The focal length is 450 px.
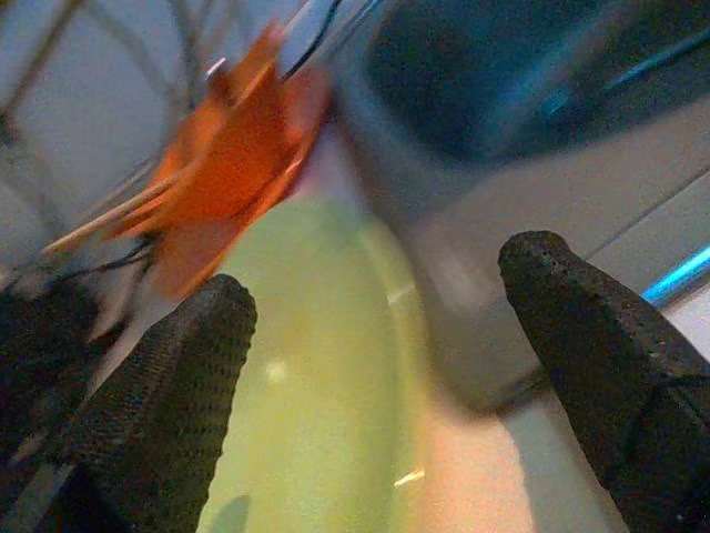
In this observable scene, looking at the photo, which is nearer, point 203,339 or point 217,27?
point 203,339

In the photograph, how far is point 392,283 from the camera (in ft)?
0.54

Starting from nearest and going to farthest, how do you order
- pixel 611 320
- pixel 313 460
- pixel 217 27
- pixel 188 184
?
pixel 611 320, pixel 313 460, pixel 188 184, pixel 217 27

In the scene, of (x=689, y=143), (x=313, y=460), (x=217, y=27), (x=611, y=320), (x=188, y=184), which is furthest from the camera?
(x=217, y=27)

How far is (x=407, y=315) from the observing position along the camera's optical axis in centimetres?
14.9

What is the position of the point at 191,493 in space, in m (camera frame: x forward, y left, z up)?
(0.070, 0.026, -0.035)

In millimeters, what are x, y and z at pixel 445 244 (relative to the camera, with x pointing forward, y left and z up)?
(159, -31, 8)

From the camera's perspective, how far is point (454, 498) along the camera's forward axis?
4.41 inches

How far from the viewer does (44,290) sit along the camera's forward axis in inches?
21.64

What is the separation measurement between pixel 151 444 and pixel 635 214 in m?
0.12

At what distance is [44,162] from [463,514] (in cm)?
60.3

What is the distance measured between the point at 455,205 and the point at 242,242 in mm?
151

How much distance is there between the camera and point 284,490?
0.16 meters

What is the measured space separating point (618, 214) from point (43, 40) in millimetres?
543

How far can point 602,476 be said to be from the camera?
0.224ft

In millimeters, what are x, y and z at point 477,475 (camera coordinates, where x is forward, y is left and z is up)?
(111, -30, -51)

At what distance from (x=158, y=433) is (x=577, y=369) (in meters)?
0.07

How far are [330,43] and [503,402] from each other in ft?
1.39

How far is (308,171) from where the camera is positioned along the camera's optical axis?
0.31 metres

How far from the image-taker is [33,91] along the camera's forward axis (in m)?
0.47

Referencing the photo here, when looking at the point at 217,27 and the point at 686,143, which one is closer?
the point at 686,143

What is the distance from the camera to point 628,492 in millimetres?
64
